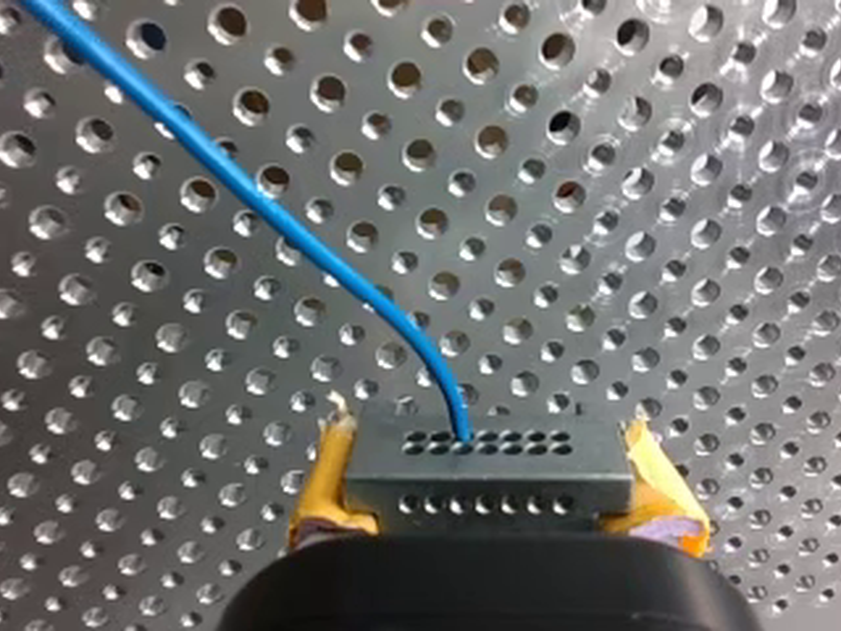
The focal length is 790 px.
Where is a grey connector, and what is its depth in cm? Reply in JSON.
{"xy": [490, 482], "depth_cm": 11.3}
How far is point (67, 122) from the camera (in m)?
0.200
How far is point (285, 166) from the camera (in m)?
0.213
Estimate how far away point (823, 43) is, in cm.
21.7
